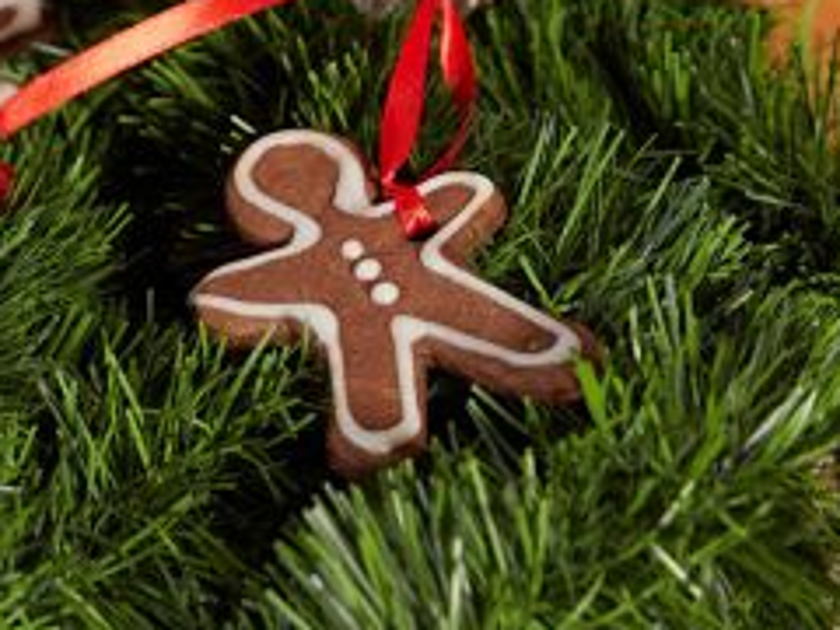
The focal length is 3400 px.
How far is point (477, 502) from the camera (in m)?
0.548
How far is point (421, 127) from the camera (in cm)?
61.4
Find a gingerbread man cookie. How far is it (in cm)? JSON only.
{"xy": [379, 292], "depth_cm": 58.4}
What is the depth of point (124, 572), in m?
0.566
